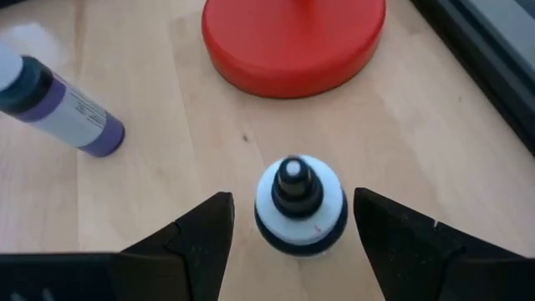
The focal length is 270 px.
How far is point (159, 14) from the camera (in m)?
0.30
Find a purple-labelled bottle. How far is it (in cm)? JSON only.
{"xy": [42, 99], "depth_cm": 15.7}
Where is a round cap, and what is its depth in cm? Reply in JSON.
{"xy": [10, 58], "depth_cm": 14.5}
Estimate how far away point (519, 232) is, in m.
0.17
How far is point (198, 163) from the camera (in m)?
0.22
